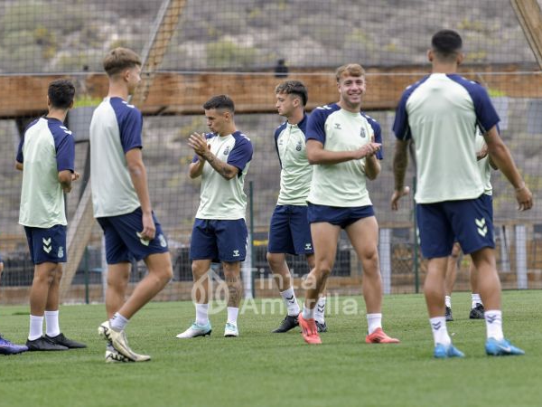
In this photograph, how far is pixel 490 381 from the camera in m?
11.2

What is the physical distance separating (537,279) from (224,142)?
1922 centimetres

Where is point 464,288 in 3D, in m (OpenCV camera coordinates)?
(3.41, 1.49, 37.01)

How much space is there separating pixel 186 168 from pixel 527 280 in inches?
1206

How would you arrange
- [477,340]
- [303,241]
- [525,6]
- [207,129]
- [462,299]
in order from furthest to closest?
[207,129] → [525,6] → [462,299] → [303,241] → [477,340]

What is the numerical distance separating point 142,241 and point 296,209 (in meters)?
5.84

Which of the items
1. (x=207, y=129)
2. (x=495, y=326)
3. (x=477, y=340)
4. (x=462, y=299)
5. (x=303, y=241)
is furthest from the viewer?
(x=207, y=129)

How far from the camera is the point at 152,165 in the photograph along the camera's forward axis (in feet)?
228

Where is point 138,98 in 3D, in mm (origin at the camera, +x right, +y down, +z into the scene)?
(-2158, -1716, 34275)

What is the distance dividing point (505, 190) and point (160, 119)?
635 inches

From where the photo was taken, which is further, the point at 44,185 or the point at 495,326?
the point at 44,185

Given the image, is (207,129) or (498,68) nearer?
(498,68)

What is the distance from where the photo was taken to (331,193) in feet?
52.4

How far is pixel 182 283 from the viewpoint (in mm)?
36871

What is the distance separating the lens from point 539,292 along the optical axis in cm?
3201

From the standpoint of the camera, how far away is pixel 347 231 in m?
16.3

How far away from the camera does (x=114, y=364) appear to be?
1404 centimetres

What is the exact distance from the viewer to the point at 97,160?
14.2 meters

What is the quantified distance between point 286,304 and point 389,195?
3367 centimetres

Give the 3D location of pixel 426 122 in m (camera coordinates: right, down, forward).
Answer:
(0.99, -0.51, 13.35)

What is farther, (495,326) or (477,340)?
(477,340)

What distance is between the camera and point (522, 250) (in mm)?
37326

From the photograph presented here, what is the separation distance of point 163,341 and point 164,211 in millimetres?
43997
